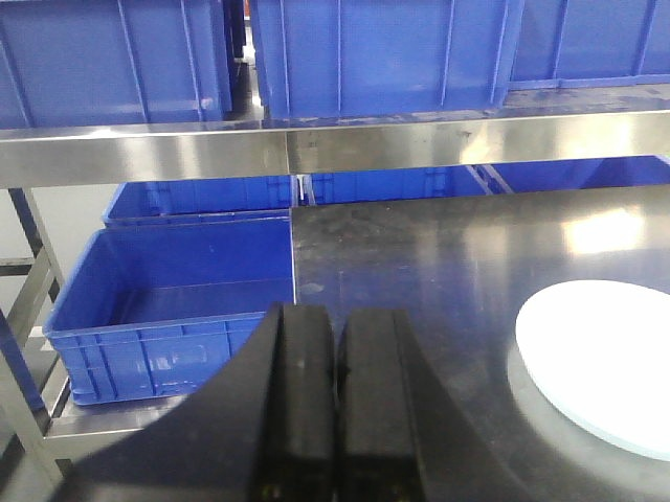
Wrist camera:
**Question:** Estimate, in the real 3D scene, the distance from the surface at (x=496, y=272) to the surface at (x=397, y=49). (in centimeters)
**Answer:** I get 29.4 centimeters.

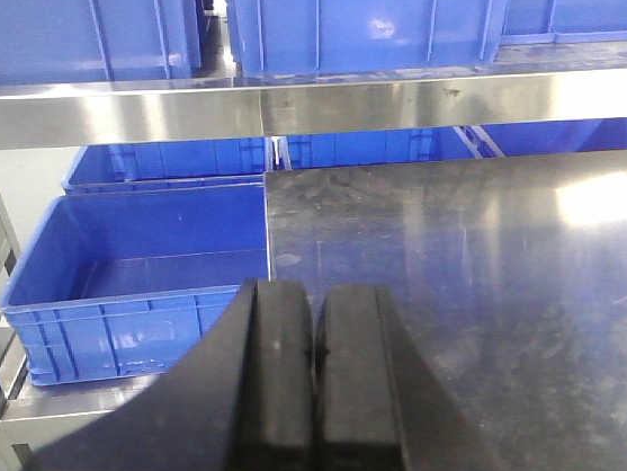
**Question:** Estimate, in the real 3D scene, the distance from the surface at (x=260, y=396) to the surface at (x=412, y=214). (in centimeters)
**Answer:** I get 49.2 centimeters.

